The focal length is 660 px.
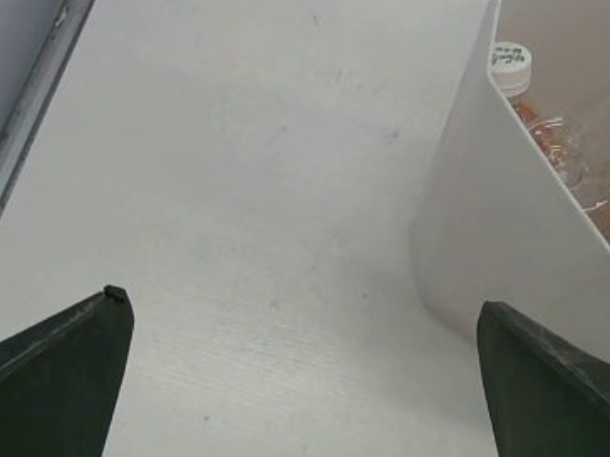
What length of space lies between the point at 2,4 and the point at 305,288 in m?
0.34

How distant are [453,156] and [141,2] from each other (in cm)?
37.4

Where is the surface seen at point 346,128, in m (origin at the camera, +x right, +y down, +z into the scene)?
(0.035, -0.085, 0.563)

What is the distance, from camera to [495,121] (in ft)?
0.87

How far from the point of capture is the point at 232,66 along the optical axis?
57.6 cm

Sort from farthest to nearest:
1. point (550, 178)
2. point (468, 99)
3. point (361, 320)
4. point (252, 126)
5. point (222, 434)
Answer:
point (252, 126) > point (361, 320) > point (222, 434) > point (468, 99) > point (550, 178)

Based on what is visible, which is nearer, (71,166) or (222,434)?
(222,434)

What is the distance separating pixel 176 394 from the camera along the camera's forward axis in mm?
484

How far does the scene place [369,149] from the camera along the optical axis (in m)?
0.56

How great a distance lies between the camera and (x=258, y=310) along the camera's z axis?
50.8cm

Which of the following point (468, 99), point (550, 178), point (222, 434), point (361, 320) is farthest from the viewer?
point (361, 320)

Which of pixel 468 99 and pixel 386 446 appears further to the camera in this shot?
pixel 386 446

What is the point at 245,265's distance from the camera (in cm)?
51.9

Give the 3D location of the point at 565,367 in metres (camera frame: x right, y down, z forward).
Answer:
(0.040, 0.021, 0.100)

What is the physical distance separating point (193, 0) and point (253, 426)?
372 millimetres

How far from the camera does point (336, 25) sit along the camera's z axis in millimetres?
597

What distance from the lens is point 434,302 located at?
48.6cm

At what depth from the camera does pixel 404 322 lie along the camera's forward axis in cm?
51.2

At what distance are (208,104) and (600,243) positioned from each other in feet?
1.29

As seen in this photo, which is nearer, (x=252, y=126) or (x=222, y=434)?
(x=222, y=434)

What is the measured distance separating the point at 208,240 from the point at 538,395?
432 millimetres

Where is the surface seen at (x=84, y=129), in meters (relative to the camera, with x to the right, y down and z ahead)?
(-0.181, -0.081, 0.547)

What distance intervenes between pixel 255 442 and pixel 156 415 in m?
0.07
